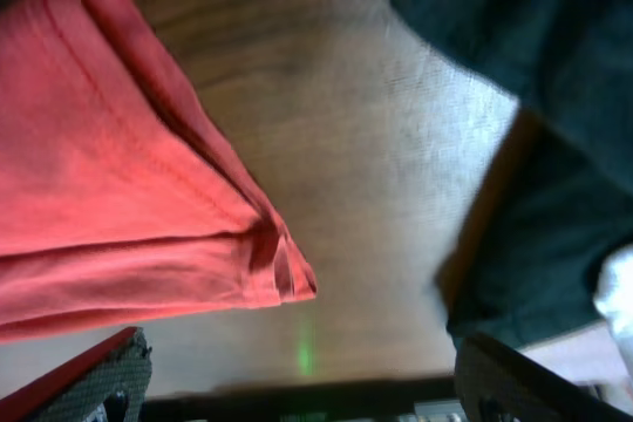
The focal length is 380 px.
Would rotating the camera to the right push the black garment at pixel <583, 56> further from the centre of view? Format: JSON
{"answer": "no"}
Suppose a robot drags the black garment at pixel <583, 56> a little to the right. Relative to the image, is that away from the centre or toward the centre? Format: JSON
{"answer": "away from the centre"}
